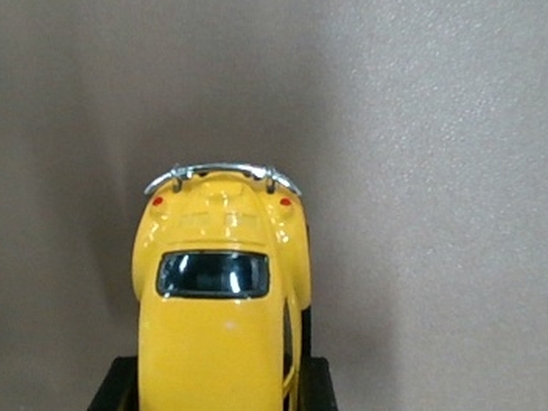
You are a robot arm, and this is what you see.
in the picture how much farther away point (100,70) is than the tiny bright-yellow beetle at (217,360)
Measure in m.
Point (100,70) sits 0.021 m further back.

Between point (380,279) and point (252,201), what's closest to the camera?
Point (252,201) is the nearer one.

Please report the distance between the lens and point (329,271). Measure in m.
It's 0.168 m away.

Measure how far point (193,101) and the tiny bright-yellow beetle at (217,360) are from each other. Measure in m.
That's roughly 0.067 m.

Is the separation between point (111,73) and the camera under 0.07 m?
no

